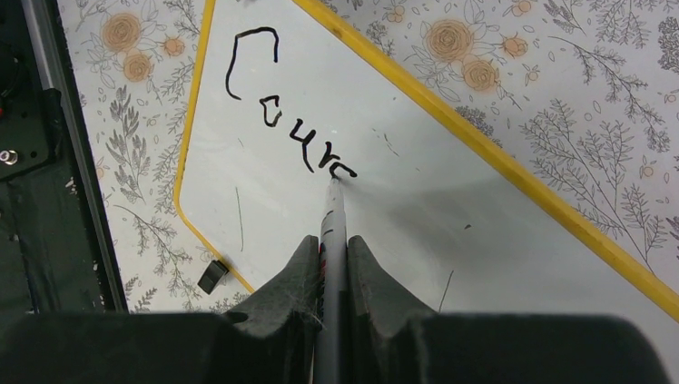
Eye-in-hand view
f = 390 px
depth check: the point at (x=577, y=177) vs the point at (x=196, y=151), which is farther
The point at (x=577, y=177).
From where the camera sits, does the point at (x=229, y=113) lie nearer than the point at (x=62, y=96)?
Yes.
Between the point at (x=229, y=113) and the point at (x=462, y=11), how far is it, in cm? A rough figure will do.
24 cm or so.
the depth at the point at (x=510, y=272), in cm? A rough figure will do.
The depth is 17 cm.
